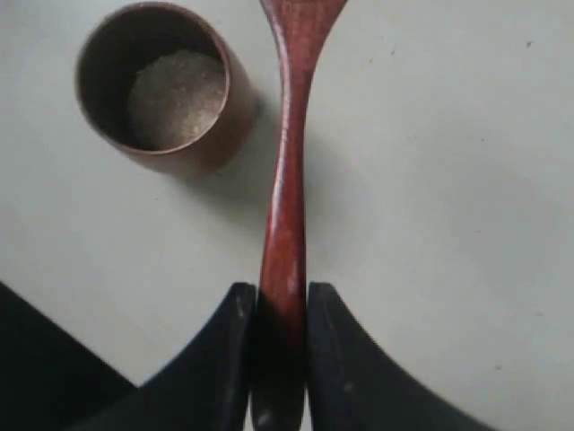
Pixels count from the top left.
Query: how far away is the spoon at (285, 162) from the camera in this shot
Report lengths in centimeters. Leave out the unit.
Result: 12.1
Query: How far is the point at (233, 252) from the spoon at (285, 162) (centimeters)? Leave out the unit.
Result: 14.9
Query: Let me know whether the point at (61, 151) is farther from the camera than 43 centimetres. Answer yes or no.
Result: No.
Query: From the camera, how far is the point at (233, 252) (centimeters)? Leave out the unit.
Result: 26.0
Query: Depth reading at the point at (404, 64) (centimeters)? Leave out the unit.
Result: 26.1
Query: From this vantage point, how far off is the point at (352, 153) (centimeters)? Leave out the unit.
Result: 25.9
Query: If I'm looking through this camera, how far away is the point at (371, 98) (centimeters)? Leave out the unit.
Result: 26.0
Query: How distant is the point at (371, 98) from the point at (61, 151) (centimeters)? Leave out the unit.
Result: 18.7
